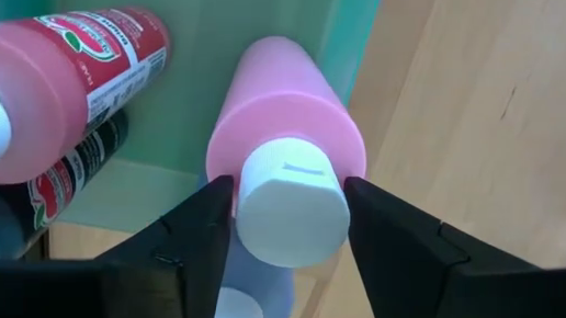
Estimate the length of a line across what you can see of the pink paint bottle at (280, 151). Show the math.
Real span ≈ 4.9 cm
Edges: (214, 132), (363, 175)
Span in the image = √((363 - 214)² + (175 - 132)²) = 155 px
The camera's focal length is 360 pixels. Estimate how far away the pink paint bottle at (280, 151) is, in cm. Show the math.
Depth = focal length × real span / span in the image = 360 × 4.9 / 155 = 11.4 cm
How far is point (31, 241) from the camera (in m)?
0.150
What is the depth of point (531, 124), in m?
0.243
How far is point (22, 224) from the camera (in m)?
0.141
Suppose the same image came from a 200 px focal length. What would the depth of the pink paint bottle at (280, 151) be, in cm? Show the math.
Depth = focal length × real span / span in the image = 200 × 4.9 / 155 = 6.3 cm
